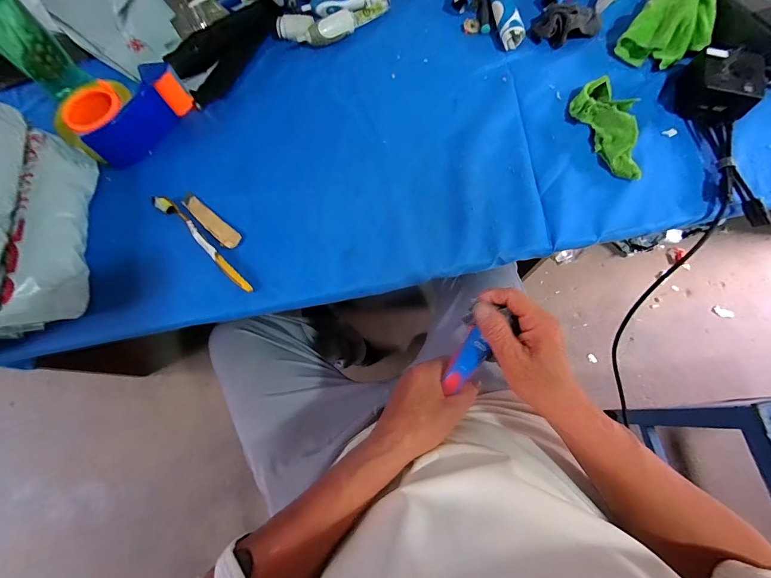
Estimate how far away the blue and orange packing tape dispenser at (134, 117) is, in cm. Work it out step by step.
Edge pixels: (73, 146), (174, 72)
Physical span across the view ≈ 17.4 cm
Apparent span = √((174 - 73)² + (146 - 72)²) = 125 px
Focal length ≈ 340 px
Depth = focal length · physical span / apparent span = 340 · 17.4 / 125 = 47.3 cm
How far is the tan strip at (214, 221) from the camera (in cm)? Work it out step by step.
Edge pixels: (184, 200), (237, 246)
Physical span across the view ≈ 9.2 cm
Apparent span = √((237 - 184)² + (246 - 200)²) = 70 px
Depth = focal length · physical span / apparent span = 340 · 9.2 / 70 = 44.7 cm
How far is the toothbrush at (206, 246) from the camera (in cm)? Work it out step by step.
Edge pixels: (156, 196), (253, 290)
Physical span across the view ≈ 17.1 cm
Apparent span = √((253 - 156)² + (290 - 196)²) = 135 px
Depth = focal length · physical span / apparent span = 340 · 17.1 / 135 = 43.1 cm
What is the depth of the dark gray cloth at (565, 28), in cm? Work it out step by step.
Edge pixels: (529, 36), (598, 14)
Physical span across the view ≈ 10.9 cm
Apparent span = √((598 - 529)² + (36 - 14)²) = 72 px
Depth = focal length · physical span / apparent span = 340 · 10.9 / 72 = 51.5 cm
